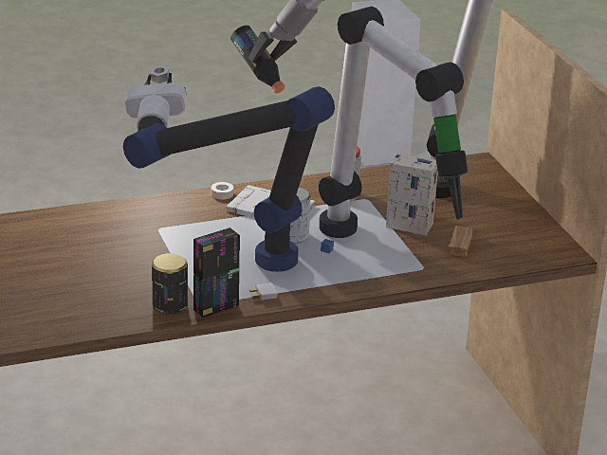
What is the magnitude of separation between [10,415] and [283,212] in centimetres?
105.5

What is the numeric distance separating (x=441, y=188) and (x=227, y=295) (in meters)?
0.72

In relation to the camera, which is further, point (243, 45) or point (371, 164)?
point (371, 164)

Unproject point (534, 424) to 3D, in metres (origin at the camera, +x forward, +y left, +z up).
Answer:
(3.758, -0.588, -0.501)

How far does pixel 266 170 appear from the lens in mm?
5022

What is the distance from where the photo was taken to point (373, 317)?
4.24 m

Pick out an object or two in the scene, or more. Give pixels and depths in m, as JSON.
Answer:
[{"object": "can", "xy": [170, 283], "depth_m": 3.043}]

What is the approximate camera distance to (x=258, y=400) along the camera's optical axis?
3871 millimetres

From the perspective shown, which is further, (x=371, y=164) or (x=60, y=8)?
(x=60, y=8)

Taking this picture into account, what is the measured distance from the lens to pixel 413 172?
10.978 feet

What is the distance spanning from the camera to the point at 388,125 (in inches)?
197.49

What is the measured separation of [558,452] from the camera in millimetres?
3649

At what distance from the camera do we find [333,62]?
19.215ft

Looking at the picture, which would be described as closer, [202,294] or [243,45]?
[202,294]

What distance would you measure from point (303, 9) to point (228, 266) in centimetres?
70.3

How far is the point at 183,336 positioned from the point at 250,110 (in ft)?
1.60

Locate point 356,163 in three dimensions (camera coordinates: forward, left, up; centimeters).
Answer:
(349.2, -12.4, 15.1)

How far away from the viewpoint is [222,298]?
3.08 metres
